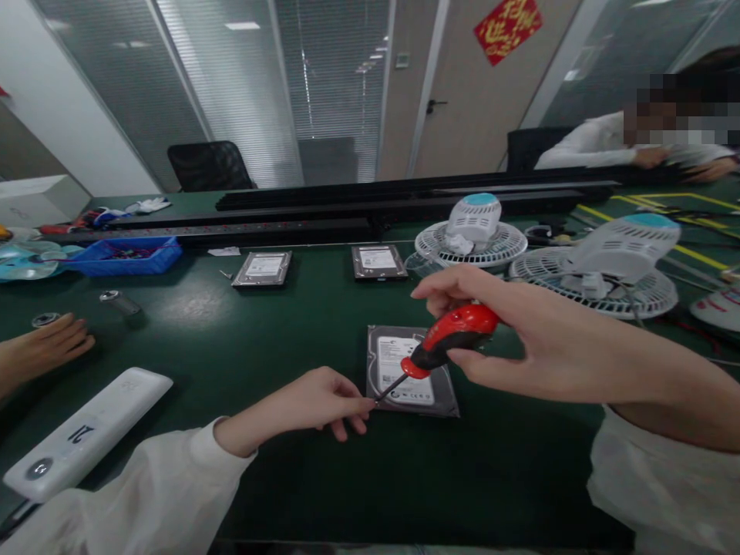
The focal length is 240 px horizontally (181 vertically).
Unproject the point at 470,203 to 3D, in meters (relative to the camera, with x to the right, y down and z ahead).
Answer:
(0.182, -0.183, 0.503)

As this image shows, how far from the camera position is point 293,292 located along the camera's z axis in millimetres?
454

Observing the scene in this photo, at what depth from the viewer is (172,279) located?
0.473m

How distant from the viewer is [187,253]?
1.897 feet

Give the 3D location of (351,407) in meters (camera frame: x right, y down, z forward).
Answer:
(-0.020, 0.181, 0.245)

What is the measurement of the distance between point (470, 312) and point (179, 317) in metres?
0.450

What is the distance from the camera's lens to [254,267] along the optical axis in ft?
1.583

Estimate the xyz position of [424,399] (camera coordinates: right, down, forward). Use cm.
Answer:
(6.0, 18.5, 28.2)

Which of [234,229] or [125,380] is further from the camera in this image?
[234,229]

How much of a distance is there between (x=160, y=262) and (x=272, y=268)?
10.57 inches

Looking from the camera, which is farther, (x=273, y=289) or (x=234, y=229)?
(x=234, y=229)

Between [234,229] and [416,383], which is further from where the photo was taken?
[234,229]

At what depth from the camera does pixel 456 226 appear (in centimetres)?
50.7

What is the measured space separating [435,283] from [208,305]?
0.423 meters

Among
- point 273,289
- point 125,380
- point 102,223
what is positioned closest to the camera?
point 125,380

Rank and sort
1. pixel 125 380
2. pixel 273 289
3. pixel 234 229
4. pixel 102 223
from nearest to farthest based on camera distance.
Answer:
pixel 125 380 → pixel 273 289 → pixel 234 229 → pixel 102 223

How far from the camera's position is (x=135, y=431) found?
8.87 inches

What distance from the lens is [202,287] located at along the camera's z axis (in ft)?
1.479

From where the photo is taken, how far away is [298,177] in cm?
262.1

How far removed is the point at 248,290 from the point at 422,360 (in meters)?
0.378

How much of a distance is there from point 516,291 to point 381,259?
0.389 metres

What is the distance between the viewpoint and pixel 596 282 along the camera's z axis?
39.0cm

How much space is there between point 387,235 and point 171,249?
1.818 ft
